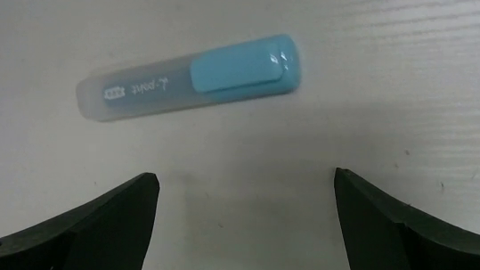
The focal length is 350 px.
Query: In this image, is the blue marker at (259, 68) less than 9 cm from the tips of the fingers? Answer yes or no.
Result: Yes.
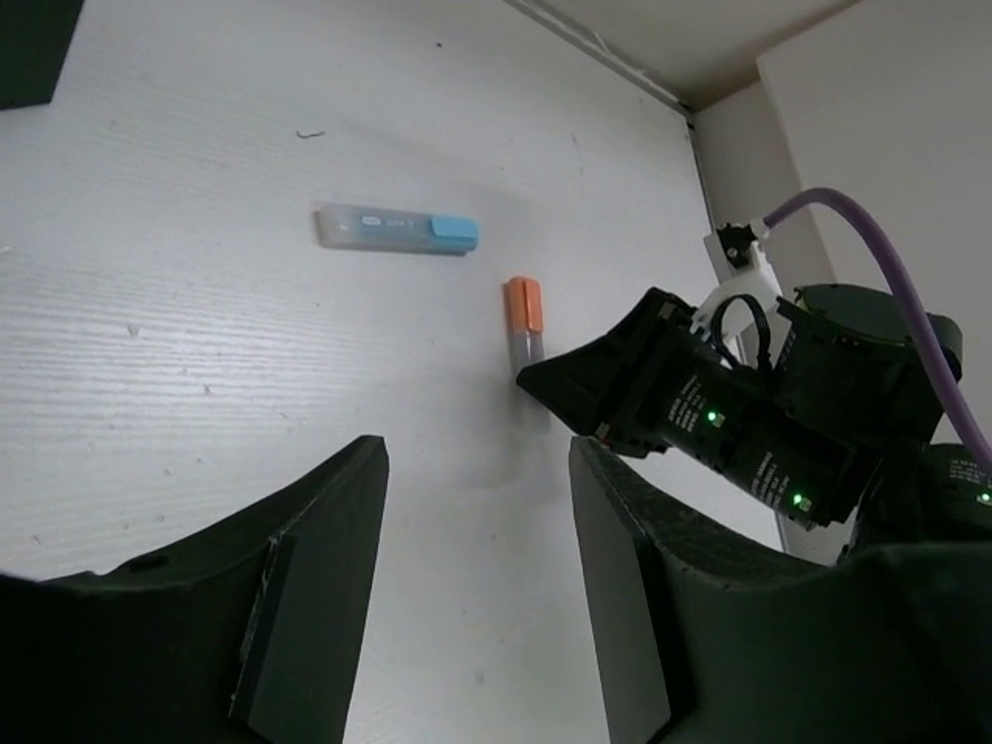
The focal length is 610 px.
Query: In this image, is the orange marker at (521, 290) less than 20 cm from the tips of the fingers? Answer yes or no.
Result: No.
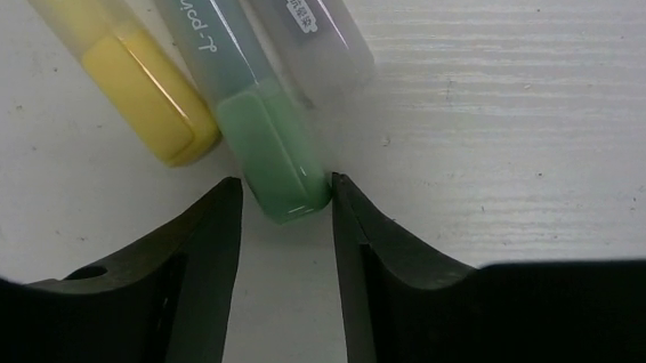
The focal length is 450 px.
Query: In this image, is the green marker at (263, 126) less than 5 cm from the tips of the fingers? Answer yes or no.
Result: Yes.
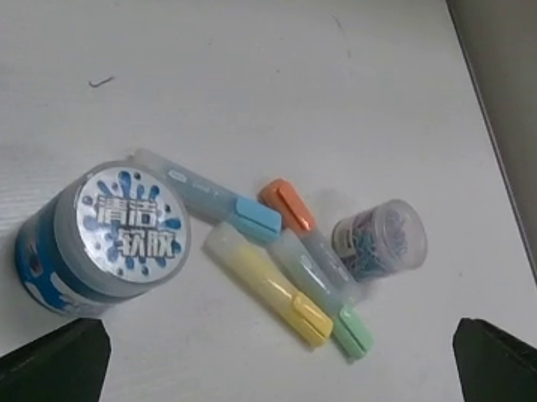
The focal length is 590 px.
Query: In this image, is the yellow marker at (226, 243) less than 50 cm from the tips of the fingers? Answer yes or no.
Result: Yes.
